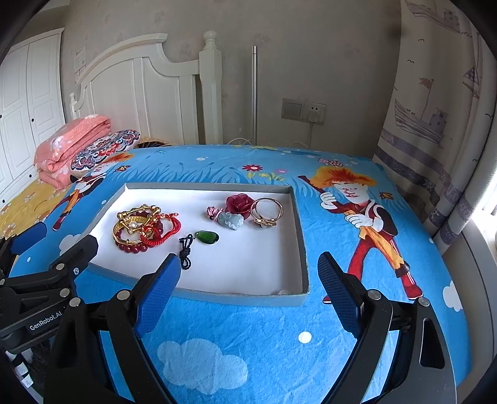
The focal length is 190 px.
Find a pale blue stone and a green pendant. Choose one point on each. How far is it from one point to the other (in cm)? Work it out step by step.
Pale blue stone: at (232, 220), depth ≈ 24.9 cm
Green pendant: at (207, 237), depth ≈ 23.4 cm
Gap in the image plane ≈ 3.6 cm
Depth gap = 24.9 − 23.4 = 1.5 cm
Distance = √(gap in the image plane² + depth gap²) = √(3.6² + 1.5²) = 3.9 cm
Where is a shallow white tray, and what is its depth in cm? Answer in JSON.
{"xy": [254, 264], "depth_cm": 21.3}
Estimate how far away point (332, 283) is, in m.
0.09
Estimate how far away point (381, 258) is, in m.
0.21
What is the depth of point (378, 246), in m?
0.23
